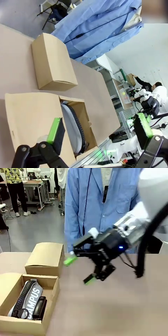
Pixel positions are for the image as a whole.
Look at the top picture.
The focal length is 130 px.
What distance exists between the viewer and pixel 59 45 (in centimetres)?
60.3

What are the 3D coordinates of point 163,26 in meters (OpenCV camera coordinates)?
(2.070, -1.559, 2.657)

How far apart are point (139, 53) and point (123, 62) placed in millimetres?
588

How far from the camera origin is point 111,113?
3.556 ft

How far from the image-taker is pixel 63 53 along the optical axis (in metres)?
0.60

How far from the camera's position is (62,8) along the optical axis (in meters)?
2.07

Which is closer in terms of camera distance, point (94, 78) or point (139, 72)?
point (94, 78)

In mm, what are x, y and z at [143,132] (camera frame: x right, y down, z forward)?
(54, 44, 102)

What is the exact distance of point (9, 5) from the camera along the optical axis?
1516 mm

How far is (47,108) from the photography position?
0.38 metres

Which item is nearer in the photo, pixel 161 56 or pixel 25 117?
pixel 25 117

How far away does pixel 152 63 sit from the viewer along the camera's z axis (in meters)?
3.31

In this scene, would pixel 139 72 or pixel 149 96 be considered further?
pixel 139 72

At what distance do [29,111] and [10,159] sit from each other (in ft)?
0.53

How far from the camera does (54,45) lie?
0.57 metres

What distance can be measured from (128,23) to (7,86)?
0.75 meters

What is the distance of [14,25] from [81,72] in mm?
1410
